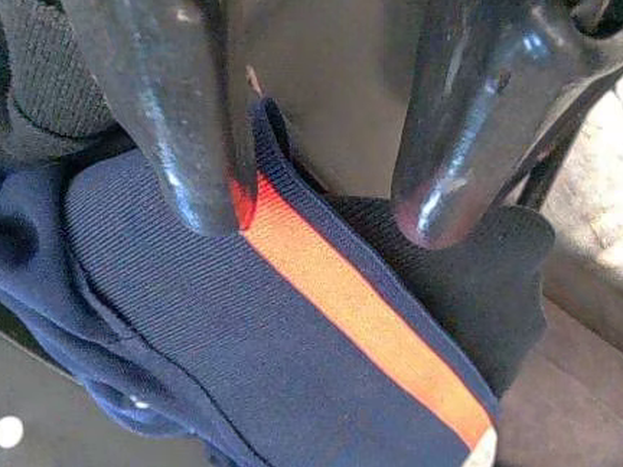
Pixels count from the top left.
Q1. From the viewpoint of this shot, is the surface at (204, 147) under 200 millimetres away?
A1. yes

Q2. From the viewpoint of this shot, is the garment at (286, 376) under 90 millimetres away?
A2. no

Q3. From the viewpoint of this shot, is the surface at (55, 421) under 600 millimetres away?
A3. yes

Q4. From the viewpoint of this shot, is the surface at (227, 352) under 90 millimetres away?
A4. no

